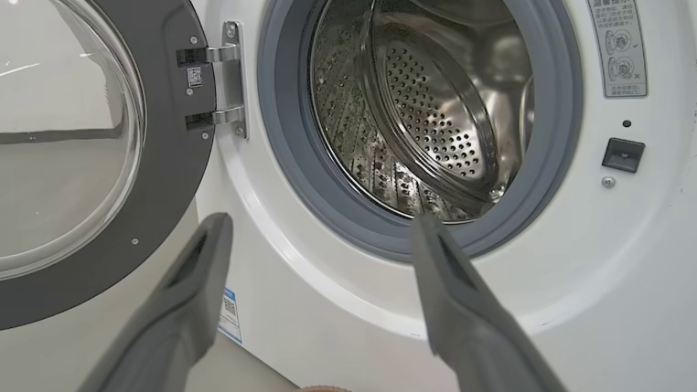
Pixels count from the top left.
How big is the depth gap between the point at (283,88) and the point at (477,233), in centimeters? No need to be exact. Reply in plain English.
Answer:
Around 12cm, I think.
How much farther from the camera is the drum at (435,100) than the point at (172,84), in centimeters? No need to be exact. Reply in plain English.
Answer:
My estimate is 32cm.
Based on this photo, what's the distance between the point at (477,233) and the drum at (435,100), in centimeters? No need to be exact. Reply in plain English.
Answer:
Somewhere around 44cm.
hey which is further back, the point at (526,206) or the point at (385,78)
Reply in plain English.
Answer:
The point at (385,78) lies farther out.
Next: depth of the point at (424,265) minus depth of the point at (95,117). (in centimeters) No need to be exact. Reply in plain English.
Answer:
Just about -36cm.
